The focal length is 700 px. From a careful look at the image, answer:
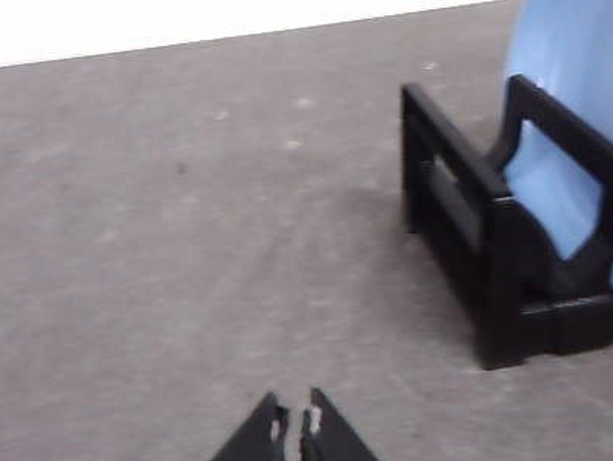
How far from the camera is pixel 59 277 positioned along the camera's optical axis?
0.36m

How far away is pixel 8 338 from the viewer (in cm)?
32.6

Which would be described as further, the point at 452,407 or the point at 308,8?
the point at 308,8

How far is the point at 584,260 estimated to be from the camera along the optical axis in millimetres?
280

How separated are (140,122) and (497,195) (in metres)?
0.36

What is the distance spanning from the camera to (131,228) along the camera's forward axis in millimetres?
401

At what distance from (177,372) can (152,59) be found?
0.43m

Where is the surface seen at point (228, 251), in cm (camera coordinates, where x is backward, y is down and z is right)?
(-37.3, 1.1, -4.2)

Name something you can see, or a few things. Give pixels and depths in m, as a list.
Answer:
- black dish rack [506,260]: 0.257 m

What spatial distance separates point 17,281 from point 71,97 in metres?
0.27

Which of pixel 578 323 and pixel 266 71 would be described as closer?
pixel 578 323

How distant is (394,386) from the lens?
27.8cm

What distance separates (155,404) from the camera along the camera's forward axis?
0.28 metres

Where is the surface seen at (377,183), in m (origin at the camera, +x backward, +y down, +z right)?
(-0.419, -0.028, 0.042)

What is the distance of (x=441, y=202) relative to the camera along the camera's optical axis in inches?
12.65

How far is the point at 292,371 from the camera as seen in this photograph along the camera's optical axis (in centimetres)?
29.1

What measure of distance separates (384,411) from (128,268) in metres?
0.17

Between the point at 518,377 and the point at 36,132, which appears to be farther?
the point at 36,132
